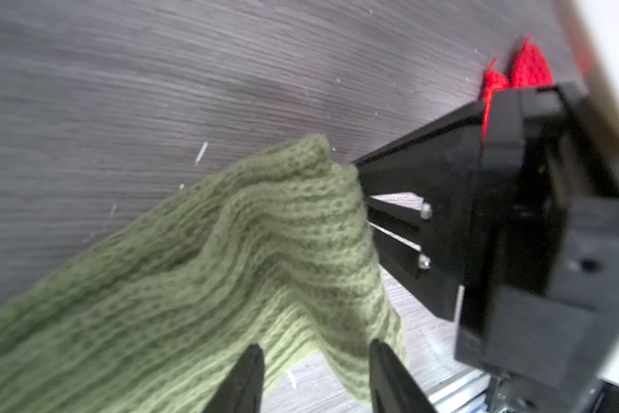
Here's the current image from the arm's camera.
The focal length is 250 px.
### Please estimate the fingertips' distance from the fabric @ (95, 364). A rough figure will do. Reply in plain English.
Looks like 79 mm.

